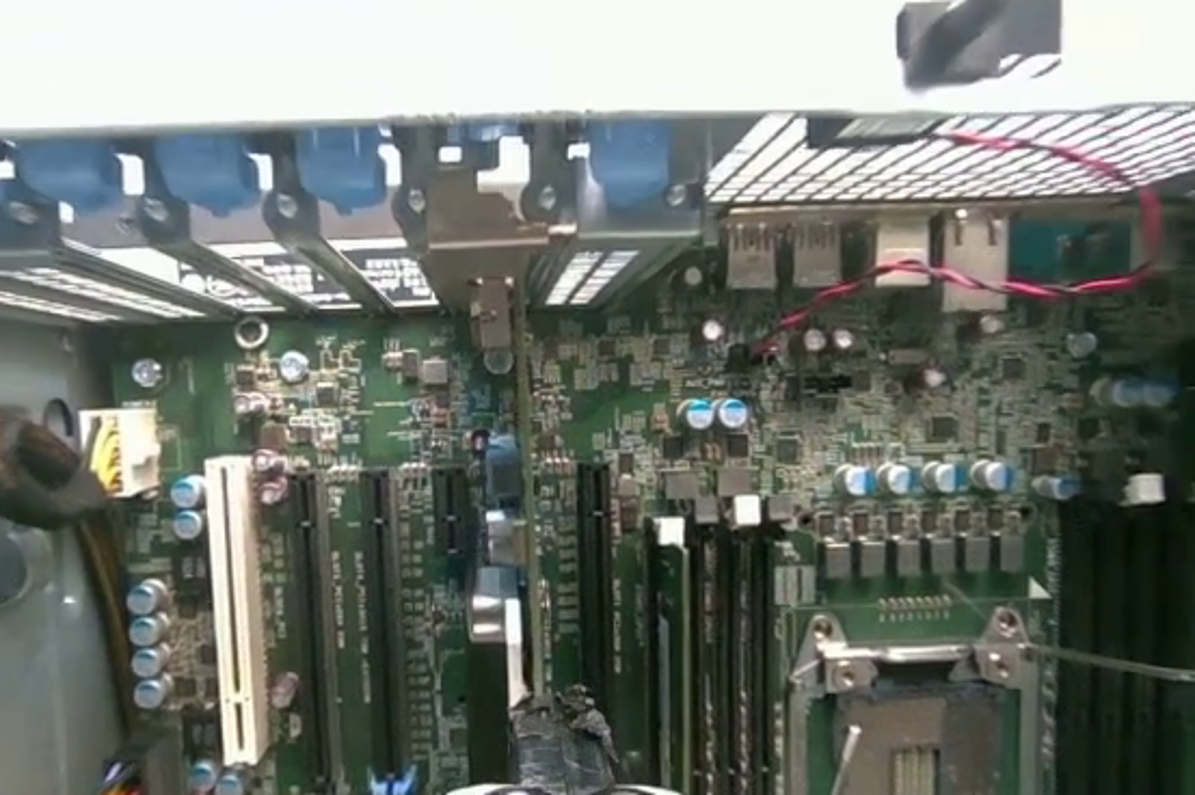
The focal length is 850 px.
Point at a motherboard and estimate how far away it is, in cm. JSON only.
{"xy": [779, 539], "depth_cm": 24.2}
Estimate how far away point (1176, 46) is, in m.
0.094
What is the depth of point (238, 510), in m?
0.234
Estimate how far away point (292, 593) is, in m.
0.247
